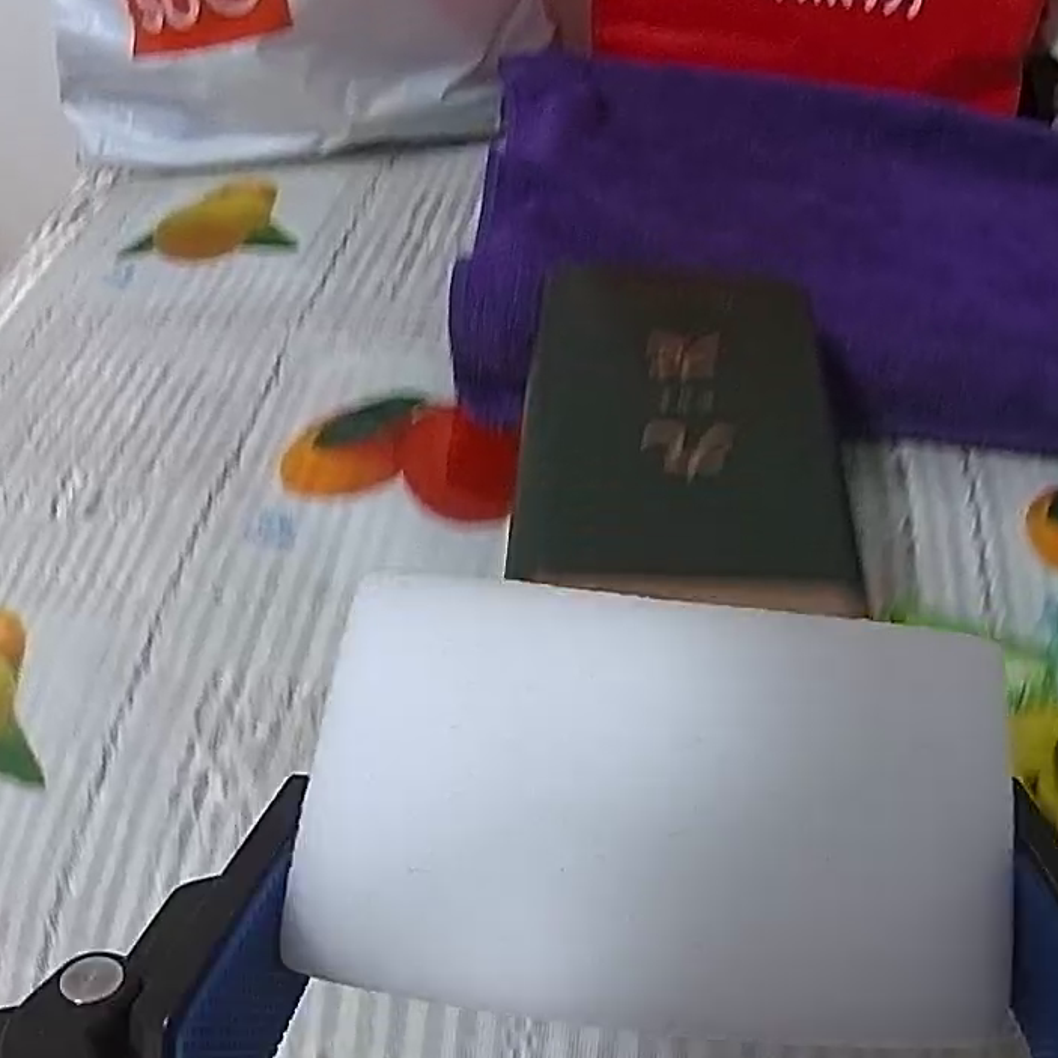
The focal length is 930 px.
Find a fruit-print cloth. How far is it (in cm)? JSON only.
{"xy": [98, 342], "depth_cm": 31.5}
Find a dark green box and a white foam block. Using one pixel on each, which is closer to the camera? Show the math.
Dark green box: at (677, 440), depth ≈ 21.3 cm
White foam block: at (655, 796), depth ≈ 9.3 cm
Comparison: 9.3 < 21.3
Closer to the camera: white foam block
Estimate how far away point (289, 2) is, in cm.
30.9
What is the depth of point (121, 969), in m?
0.069
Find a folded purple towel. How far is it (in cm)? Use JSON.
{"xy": [866, 252], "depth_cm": 36.9}
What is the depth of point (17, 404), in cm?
29.3
